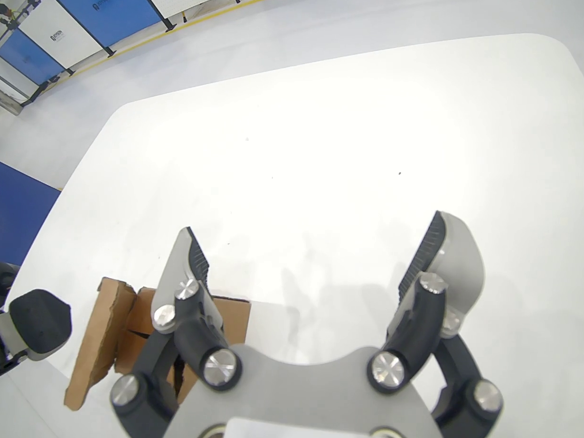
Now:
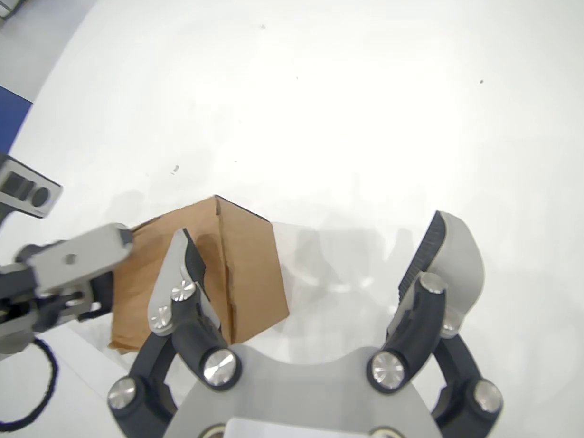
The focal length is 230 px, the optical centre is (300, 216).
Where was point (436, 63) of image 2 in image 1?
[365, 164]
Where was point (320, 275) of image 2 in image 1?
[293, 332]
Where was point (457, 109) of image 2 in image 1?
[382, 196]
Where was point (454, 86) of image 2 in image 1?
[379, 180]
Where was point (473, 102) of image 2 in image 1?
[392, 191]
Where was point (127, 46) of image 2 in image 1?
[143, 153]
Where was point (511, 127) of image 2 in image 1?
[420, 207]
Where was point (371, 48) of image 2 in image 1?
[321, 155]
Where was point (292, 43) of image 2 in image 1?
[266, 153]
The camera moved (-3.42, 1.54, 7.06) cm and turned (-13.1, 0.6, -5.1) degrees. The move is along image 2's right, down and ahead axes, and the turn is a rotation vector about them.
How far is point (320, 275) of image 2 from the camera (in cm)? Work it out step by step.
In image 1: (293, 332)
Lens distortion: small
Without the rotation = (293, 332) rotated by (13.1, -0.6, 5.1) degrees = (284, 271)
Disparity in x = 284 − 320 = -36 px
Pixels from centre = 284 − 300 = -16 px
Depth = (focal length × move right − pixels from centre × move ahead) ÷ disparity = (230 × (-3.42) − (-16) × 7.06) ÷ (-36) = (-786.6 − (-112.96)) ÷ (-36) = -673.64 ÷ (-36) = 18.7 cm
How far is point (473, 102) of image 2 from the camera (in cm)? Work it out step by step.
In image 1: (392, 191)
Lens distortion: small
Without the rotation = (392, 191) rotated by (13.1, -0.6, 5.1) degrees = (398, 145)
Disparity in x = 398 − 473 = -75 px
Pixels from centre = 398 − 300 = 98 px
Depth = (focal length × move right − pixels from centre × move ahead) ÷ disparity = (230 × (-3.42) − 98 × 7.06) ÷ (-75) = (-786.6 − 691.88) ÷ (-75) = -1478.48 ÷ (-75) = 19.7 cm
